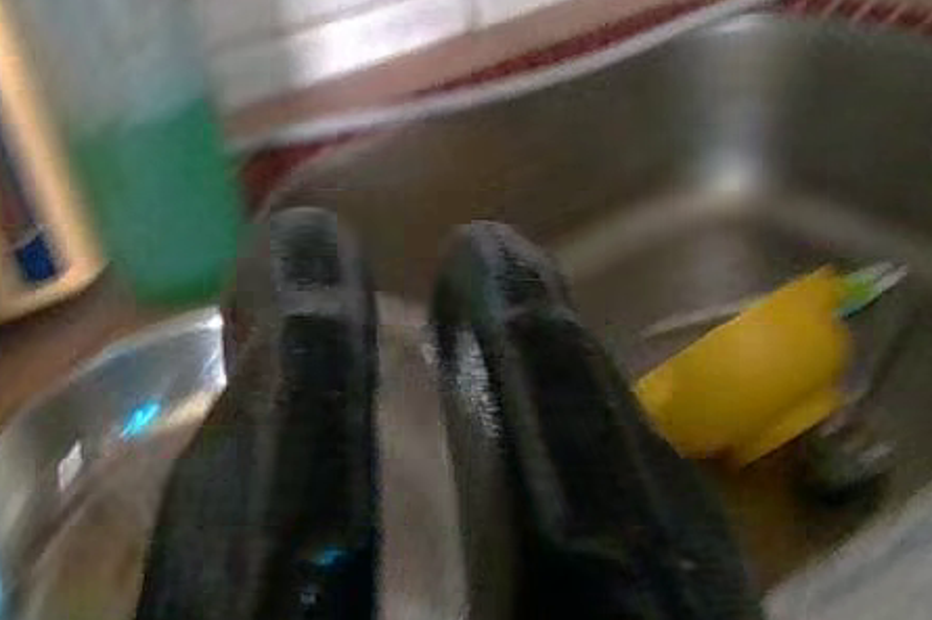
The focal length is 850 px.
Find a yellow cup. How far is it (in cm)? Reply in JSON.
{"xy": [752, 382], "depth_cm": 39.0}
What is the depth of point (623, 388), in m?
0.071
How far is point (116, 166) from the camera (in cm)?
31.4
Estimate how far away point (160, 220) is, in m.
0.326
